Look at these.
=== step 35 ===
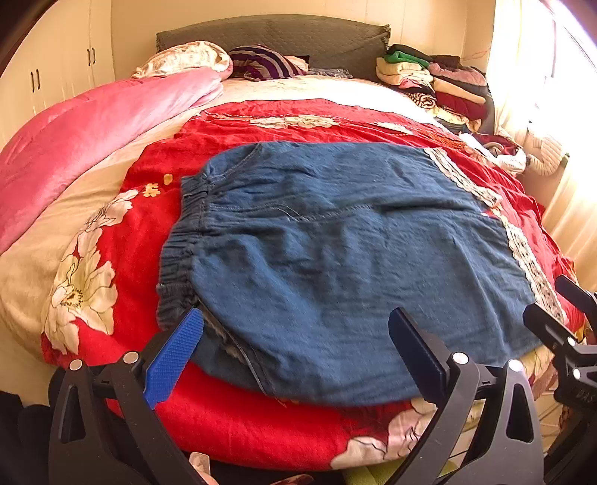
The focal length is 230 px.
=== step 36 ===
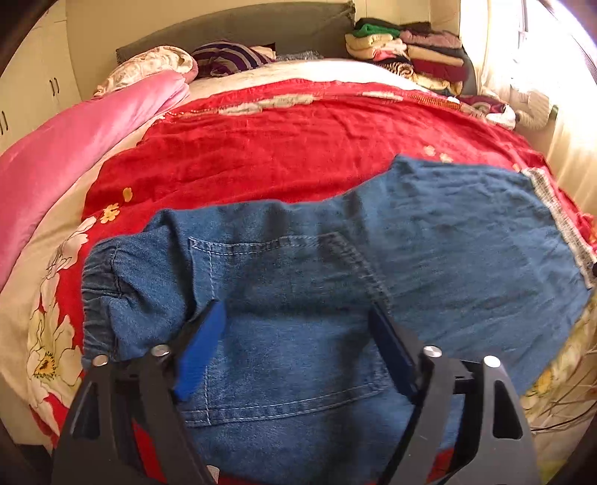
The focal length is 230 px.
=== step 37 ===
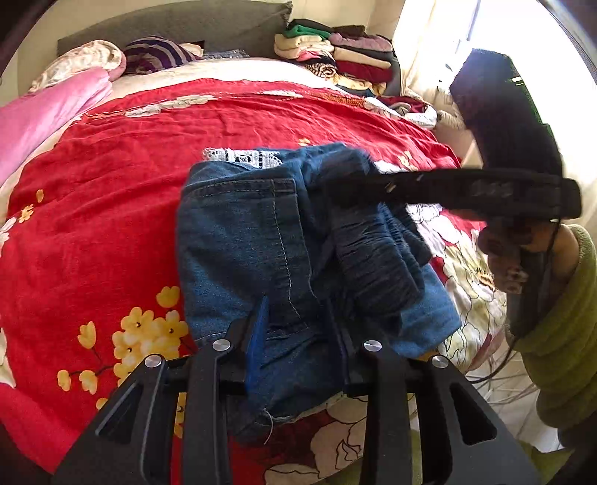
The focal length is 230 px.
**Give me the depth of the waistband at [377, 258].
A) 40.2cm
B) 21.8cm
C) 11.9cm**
C) 11.9cm

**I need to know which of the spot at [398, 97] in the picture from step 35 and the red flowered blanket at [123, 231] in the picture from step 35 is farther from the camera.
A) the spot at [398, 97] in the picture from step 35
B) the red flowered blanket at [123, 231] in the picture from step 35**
A) the spot at [398, 97] in the picture from step 35

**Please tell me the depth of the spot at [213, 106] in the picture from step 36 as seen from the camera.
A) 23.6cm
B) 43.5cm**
B) 43.5cm

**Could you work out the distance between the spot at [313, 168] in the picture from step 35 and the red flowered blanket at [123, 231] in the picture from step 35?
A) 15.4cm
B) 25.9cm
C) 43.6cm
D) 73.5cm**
B) 25.9cm

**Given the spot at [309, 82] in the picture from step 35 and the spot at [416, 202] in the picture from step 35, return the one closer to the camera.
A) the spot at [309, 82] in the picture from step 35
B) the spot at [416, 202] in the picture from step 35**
B) the spot at [416, 202] in the picture from step 35

